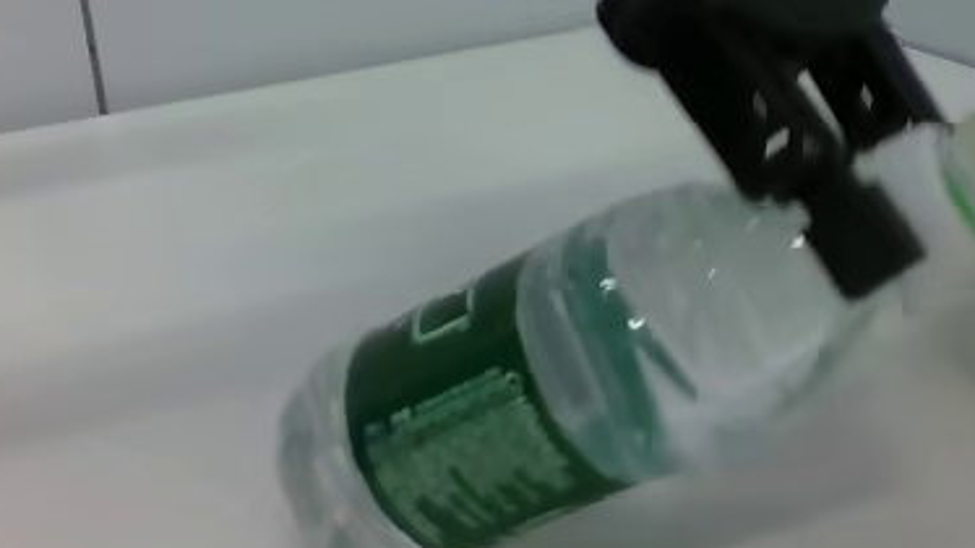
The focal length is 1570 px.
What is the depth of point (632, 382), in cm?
33.8
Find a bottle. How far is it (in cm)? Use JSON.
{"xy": [647, 340], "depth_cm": 33.7}
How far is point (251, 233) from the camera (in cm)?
64.8
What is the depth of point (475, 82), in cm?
85.1
